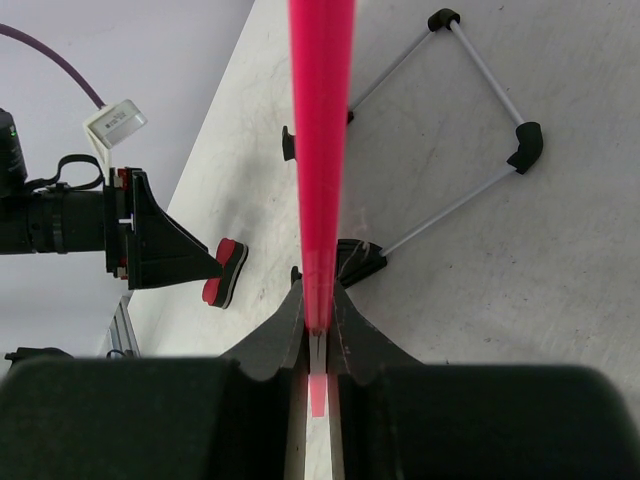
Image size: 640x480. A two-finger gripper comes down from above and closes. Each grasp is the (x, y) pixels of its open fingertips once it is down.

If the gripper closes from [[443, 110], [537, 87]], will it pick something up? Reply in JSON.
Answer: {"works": false, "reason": "misses"}

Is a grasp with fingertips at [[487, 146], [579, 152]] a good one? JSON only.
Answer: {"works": true}

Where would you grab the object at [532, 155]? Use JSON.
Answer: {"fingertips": [[497, 147], [564, 152]]}

